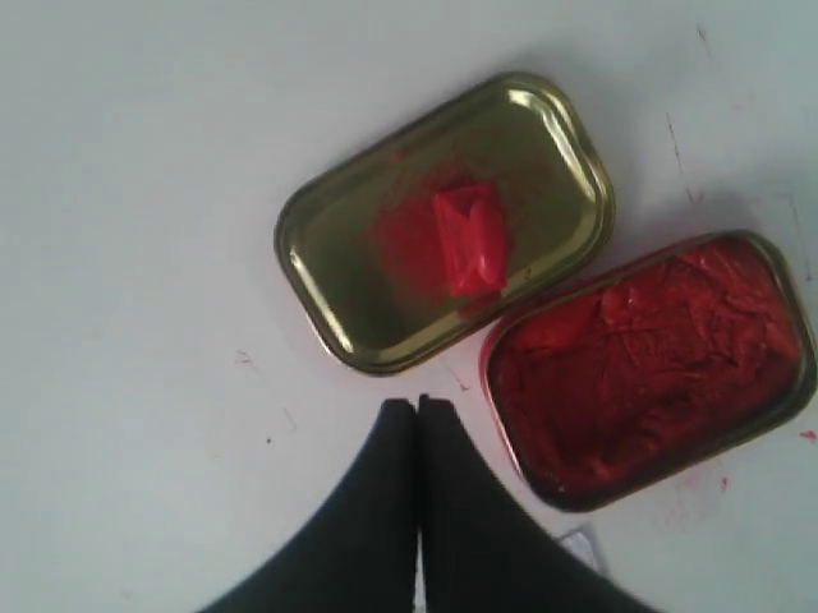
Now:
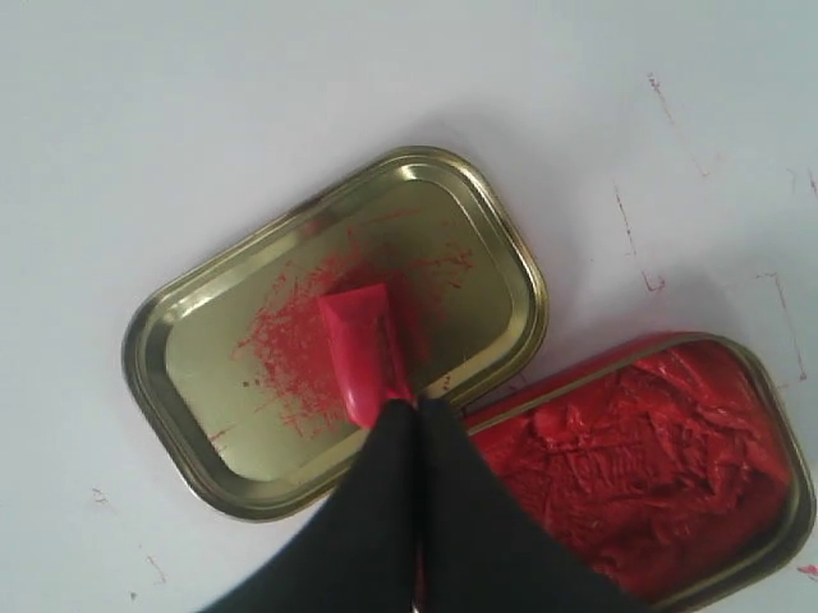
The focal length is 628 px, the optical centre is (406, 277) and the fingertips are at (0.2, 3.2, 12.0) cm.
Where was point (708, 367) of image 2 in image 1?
[737, 260]
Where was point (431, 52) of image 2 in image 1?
out of view
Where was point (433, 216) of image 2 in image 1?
[522, 133]
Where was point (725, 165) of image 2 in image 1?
[754, 100]
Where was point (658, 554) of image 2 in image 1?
[694, 413]
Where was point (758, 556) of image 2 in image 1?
[771, 415]
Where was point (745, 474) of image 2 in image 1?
[763, 351]
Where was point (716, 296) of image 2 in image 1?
[743, 208]
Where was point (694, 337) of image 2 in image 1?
[728, 233]
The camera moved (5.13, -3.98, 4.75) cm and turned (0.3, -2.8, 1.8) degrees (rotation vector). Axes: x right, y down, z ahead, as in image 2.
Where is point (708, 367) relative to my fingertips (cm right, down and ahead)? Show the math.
Match in image 1: (737, 260)
Lens distortion: small
Without the rotation = (737, 260) rotated by (-0.3, 2.8, -1.8) degrees = (777, 252)
Shift in y = 252 - 367 = -115 px
Pixels from centre = 252 - 277 = -25 px
Depth = (focal length * move down - pixels from centre * move ahead) / shift = (628 * (-3.98) - (-25) * 4.75) / (-115) = (-2499.44 - (-118.75)) / (-115) = -2380.69 / (-115) = 20.7 cm
Right of the camera: about 9.8 cm
Down from the camera: about 2.9 cm
Offset = (right, down, depth) - fingertips = (9.8, 2.9, 20.7) - (0.2, 3.2, 12.0) = (9.6, -0.3, 8.7) cm
Between the fingers? no
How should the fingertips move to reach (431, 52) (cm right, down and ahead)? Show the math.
Match in image 1: out of view, so can't triangulate
Estimated depth: about 22.0 cm
Right of the camera = (x - centre x) * depth / focal length = (431 - 406) * 22.0 / 628 = 0.9 cm
Down from the camera = (y - centre y) * depth / focal length = (52 - 277) * 22.0 / 628 = -7.9 cm
Offset = (right, down, depth) - fingertips = (0.9, -7.9, 22.0) - (0.2, 3.2, 12.0) = (0.7, -11.1, 10.0) cm
Between the fingers? no
